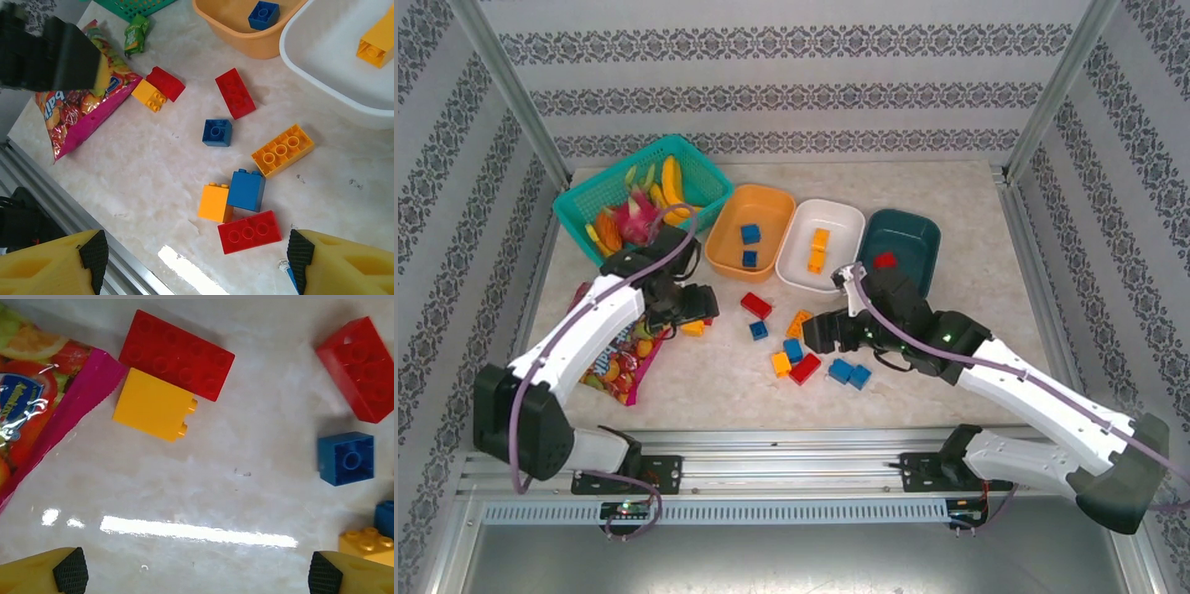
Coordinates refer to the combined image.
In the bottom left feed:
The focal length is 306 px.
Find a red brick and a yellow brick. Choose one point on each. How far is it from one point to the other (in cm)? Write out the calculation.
Red brick: at (178, 354), depth ≈ 18.0 cm
Yellow brick: at (154, 405), depth ≈ 17.3 cm
Difference in the image plane ≈ 3.4 cm
Depth difference = 18.0 - 17.3 = 0.7 cm
Total distance = √(difference in the image plane² + depth difference²) = √(3.4² + 0.7²) = 3.5 cm
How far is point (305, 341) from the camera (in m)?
0.209
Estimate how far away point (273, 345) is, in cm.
20.6
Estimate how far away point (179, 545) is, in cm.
23.1
